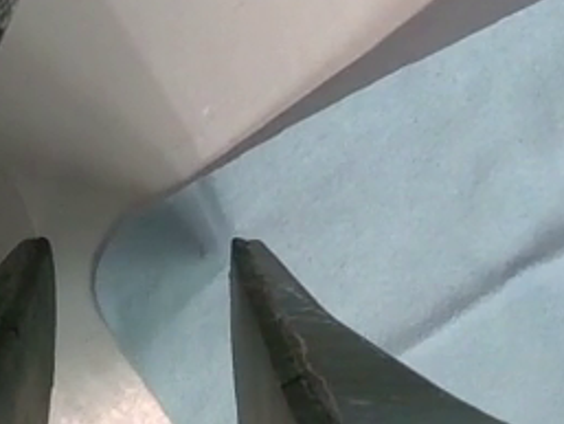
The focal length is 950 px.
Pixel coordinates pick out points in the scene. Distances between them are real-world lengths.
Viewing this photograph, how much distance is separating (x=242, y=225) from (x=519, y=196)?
5.0cm

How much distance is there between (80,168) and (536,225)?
8.2 centimetres

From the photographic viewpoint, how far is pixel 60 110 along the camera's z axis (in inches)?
5.76

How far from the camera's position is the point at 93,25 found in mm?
144

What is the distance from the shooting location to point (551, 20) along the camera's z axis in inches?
6.59

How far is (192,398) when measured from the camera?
0.17 metres

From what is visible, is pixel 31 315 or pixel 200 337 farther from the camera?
pixel 200 337

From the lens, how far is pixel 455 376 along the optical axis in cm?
17.9

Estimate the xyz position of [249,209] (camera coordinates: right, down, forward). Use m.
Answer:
(-0.006, 0.000, 0.160)

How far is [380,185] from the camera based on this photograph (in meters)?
0.17

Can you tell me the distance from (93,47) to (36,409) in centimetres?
5.9

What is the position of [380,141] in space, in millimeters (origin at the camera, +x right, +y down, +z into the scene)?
(16, -12, 164)

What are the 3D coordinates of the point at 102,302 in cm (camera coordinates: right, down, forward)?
(-3.0, 1.5, 15.6)

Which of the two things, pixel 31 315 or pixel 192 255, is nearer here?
pixel 31 315

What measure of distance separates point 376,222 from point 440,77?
2.7 centimetres

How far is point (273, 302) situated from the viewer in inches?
4.54

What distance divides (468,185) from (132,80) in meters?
0.06

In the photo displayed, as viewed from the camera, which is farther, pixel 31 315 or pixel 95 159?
pixel 95 159

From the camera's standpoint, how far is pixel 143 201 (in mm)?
154

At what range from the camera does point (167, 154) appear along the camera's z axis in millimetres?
153
